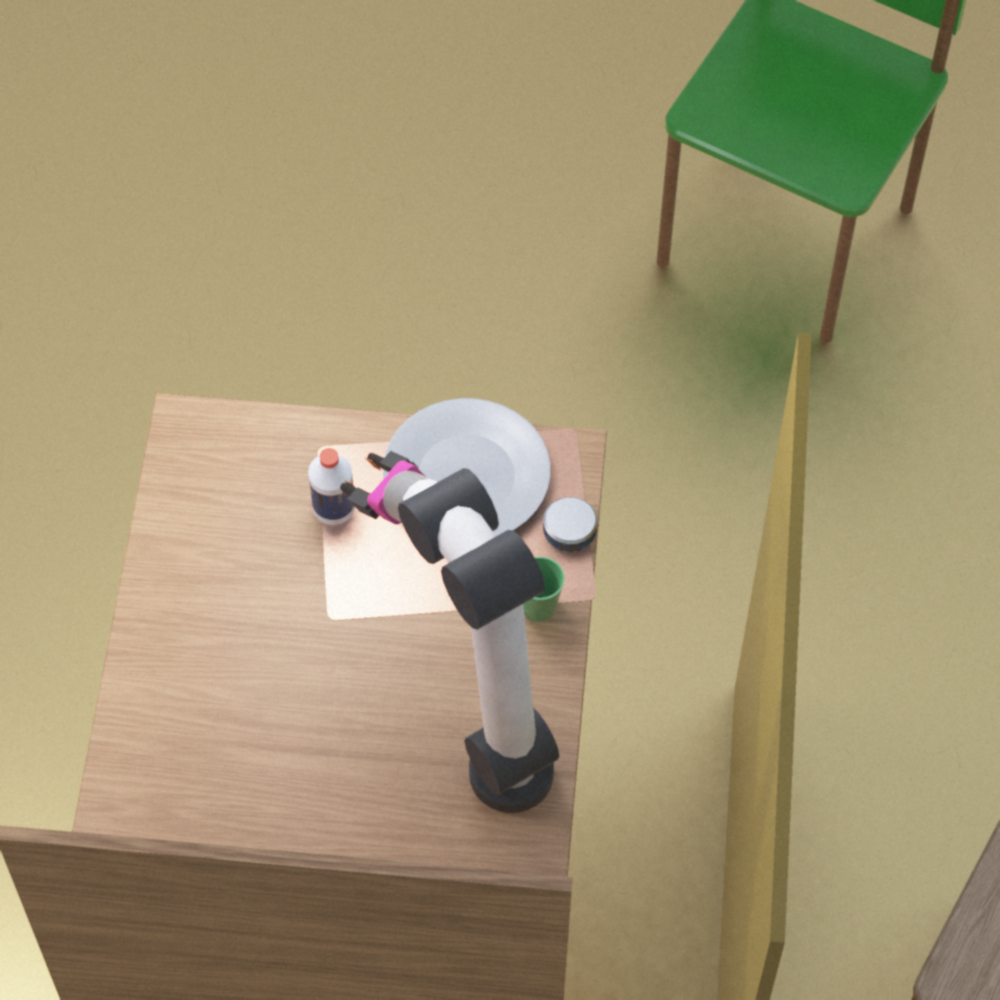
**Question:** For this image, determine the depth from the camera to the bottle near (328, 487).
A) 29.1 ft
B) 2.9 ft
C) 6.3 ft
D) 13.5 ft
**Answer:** D)

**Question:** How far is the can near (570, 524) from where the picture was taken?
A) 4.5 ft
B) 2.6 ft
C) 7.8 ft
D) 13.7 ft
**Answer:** D)

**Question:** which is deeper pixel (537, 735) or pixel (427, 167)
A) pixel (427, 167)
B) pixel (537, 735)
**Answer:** A)

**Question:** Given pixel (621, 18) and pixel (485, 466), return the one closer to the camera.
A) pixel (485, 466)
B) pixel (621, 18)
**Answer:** A)

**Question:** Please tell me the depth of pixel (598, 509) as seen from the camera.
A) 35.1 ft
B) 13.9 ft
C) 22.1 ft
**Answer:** B)

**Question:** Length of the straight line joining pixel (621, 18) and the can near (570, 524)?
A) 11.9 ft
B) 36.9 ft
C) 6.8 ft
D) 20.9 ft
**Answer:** C)

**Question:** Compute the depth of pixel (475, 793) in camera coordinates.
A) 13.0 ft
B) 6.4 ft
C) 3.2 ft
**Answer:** A)

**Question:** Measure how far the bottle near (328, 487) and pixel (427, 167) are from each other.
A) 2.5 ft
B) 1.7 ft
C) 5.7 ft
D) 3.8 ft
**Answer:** C)

